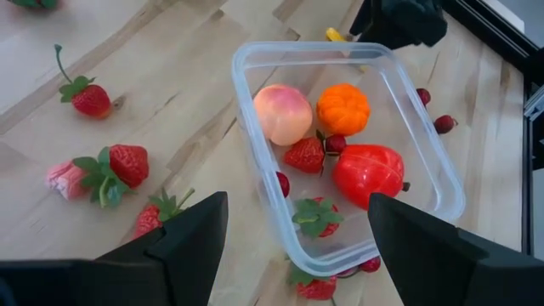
- so is the large red fruit @ (369, 168) left of the tool tip or what
(yes/no)
- No
- What's the hand-relative offset to the strawberry @ (87, 97)?
- Left by 14.7 cm, up by 2.8 cm, forward by 10.5 cm
- Looking at the gripper, is the stem @ (57, 46) off to its left or its right?
- Left
